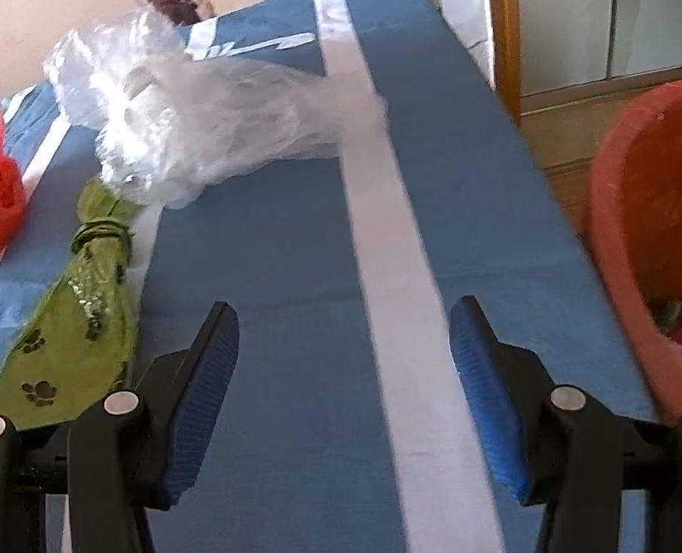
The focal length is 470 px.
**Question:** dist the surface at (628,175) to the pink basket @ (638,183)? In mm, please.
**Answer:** 28mm

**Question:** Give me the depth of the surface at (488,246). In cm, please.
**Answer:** 18.9cm

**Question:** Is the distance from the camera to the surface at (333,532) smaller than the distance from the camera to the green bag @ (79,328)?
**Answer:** Yes

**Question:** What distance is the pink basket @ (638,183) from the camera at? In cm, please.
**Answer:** 23.5cm

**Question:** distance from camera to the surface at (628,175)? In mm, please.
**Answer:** 215mm

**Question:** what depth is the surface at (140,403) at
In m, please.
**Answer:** 0.078m

